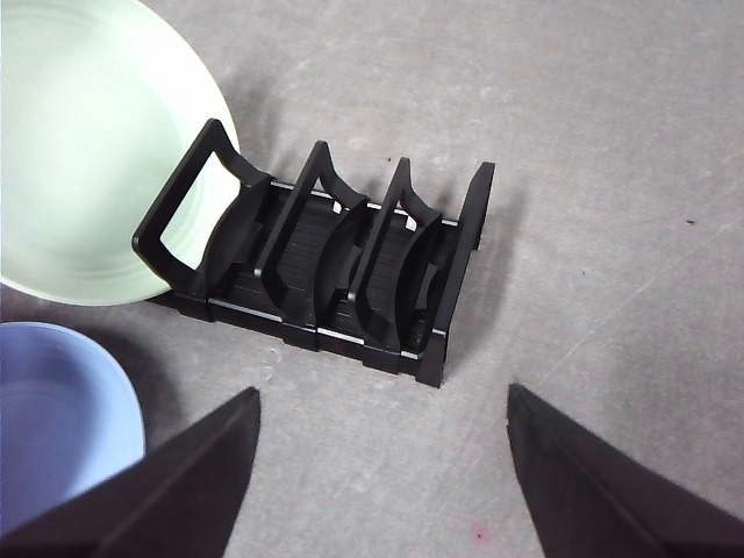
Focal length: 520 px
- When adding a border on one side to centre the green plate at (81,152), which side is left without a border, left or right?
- right
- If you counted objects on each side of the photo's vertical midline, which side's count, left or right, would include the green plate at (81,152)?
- left
